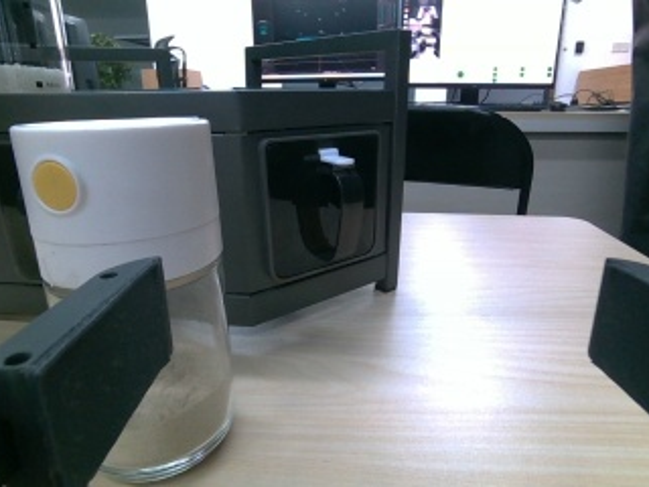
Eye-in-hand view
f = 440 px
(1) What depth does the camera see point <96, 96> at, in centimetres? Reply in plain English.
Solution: Looking through the camera, point <96, 96> is about 20.4 centimetres away.
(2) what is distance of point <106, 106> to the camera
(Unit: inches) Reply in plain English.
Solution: Along the camera's viewing axis, point <106, 106> is 8.0 inches out.
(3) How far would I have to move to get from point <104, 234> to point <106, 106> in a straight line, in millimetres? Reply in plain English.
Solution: The distance from point <104, 234> to point <106, 106> is 109 millimetres.
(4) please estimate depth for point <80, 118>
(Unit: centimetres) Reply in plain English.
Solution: The distance from the camera to point <80, 118> is 20.6 centimetres.
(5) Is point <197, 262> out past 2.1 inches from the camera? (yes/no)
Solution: yes
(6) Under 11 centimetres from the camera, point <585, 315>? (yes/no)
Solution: no
